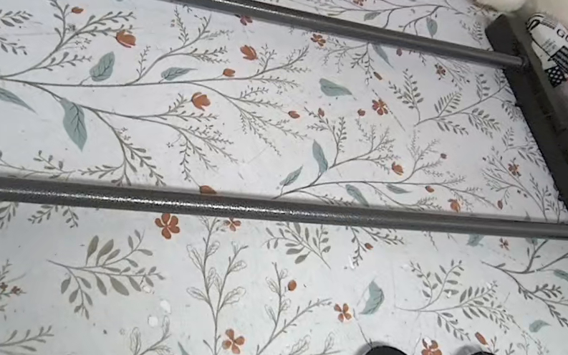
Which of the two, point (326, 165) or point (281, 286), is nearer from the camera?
point (281, 286)

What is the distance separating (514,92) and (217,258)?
15.10 inches

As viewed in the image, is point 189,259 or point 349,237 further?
point 349,237

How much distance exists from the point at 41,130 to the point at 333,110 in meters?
0.23

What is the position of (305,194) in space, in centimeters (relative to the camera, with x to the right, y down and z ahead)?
(1.2, 1.3, 36.1)

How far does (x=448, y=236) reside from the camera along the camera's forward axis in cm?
40.0

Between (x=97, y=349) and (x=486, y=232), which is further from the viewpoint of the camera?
(x=486, y=232)

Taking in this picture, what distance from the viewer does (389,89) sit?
459 millimetres

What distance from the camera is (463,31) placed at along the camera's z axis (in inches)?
21.97

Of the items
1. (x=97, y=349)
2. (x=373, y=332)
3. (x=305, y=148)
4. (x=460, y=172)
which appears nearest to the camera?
(x=97, y=349)

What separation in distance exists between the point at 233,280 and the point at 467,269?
0.19m

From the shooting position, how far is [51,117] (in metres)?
0.30

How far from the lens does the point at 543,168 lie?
1.633 ft

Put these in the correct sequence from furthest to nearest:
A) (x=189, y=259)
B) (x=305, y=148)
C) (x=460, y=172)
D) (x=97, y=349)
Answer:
(x=460, y=172) > (x=305, y=148) > (x=189, y=259) > (x=97, y=349)

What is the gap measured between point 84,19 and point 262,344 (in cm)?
25.8

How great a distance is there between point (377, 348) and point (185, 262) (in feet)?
0.44

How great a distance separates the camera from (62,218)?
27.1 centimetres

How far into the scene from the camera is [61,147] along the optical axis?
0.968ft

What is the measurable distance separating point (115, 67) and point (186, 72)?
0.06 meters

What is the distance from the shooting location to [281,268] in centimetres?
32.0

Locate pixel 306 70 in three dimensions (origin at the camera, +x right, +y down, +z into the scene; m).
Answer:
(0.015, -0.085, 0.427)

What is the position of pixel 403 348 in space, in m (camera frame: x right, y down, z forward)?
(0.076, 0.108, 0.332)

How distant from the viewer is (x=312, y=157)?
1.251 ft
